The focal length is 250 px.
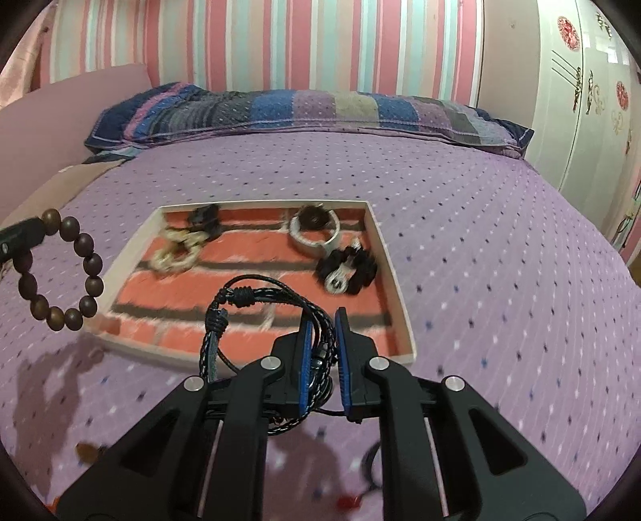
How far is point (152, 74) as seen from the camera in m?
1.094

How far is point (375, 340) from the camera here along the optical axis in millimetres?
215

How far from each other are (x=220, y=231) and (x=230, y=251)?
1.75 inches

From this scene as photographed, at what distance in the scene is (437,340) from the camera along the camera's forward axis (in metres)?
0.214

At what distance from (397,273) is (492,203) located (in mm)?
359

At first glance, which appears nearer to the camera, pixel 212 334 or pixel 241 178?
pixel 212 334

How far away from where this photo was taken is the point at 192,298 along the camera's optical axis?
0.802ft

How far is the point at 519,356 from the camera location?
0.605 ft

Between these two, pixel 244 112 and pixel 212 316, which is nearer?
pixel 212 316

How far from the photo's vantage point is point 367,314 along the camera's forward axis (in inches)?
9.37

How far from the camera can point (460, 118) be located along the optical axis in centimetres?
87.8

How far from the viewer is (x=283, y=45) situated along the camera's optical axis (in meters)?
1.080

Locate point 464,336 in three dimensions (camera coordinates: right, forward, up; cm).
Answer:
(14.8, 21.4, -8.3)

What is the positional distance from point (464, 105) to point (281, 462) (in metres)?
1.815

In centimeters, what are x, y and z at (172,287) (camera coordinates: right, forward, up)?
(-17.3, 25.4, -3.8)

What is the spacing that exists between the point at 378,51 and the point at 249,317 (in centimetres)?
159.4

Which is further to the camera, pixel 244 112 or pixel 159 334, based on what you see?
pixel 244 112
